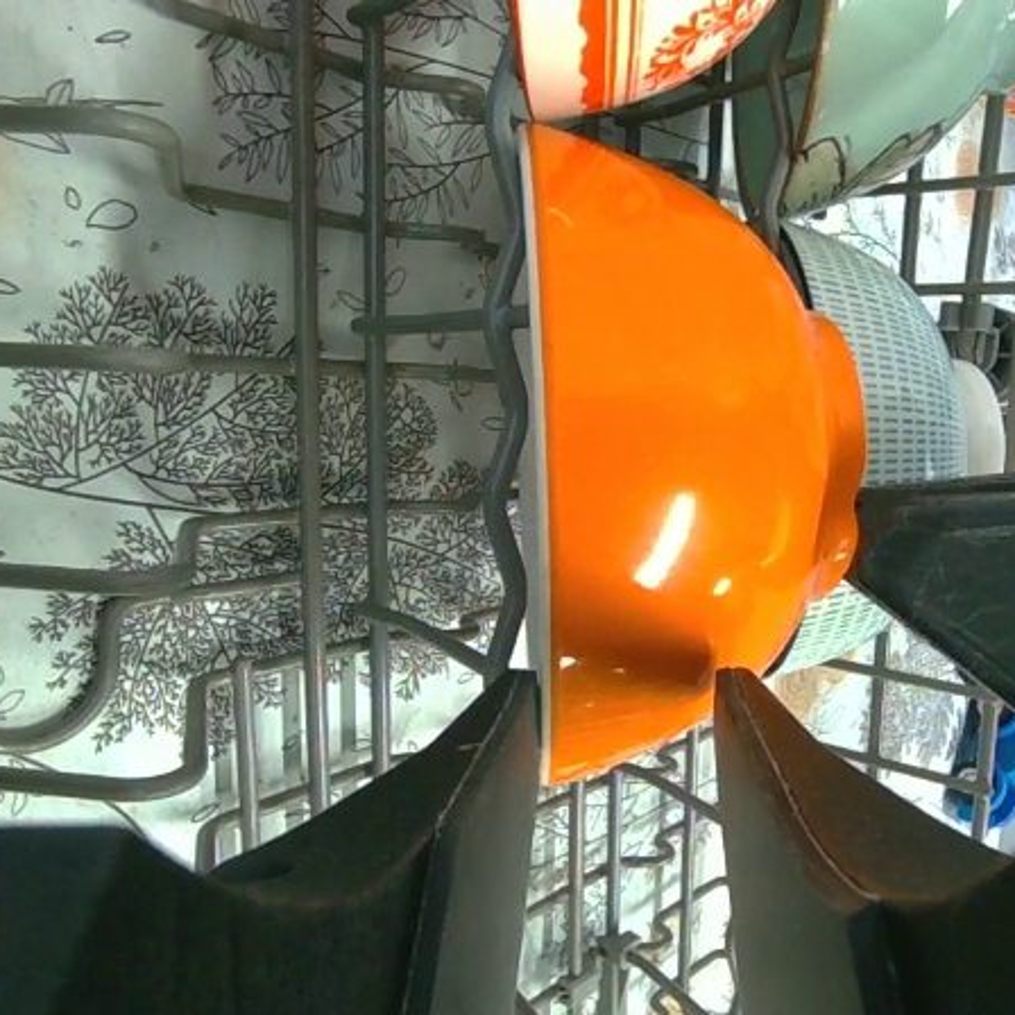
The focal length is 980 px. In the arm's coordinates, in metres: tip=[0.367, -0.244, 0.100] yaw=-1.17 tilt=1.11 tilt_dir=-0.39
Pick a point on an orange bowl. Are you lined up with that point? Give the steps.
Orange bowl: pixel (678, 431)
Going straight down, the gripper lands at: (631, 676)
Gap right in the image ≈ 0.003 m
Gap up in the image ≈ 0.038 m
Image right, in the arm's axes = (cos(yaw), sin(yaw)) = (cos(-1.17), sin(-1.17)) = (0.390, -0.921)
Image up, in the arm's axes = (-sin(yaw), cos(yaw)) = (0.921, 0.390)
Move = gap right × image right + gap up × image up = 0.003 × (0.390, -0.921) + 0.038 × (0.921, 0.390) = (0.036, 0.012) m
Target = tip + move = (0.367, -0.244) + (0.036, 0.012) = (0.403, -0.232) m
Length of the move = √(0.036² + 0.012²) = 0.038 m
Lined up (within 0.02 m)? 0.038 ≥ 0.02, so no
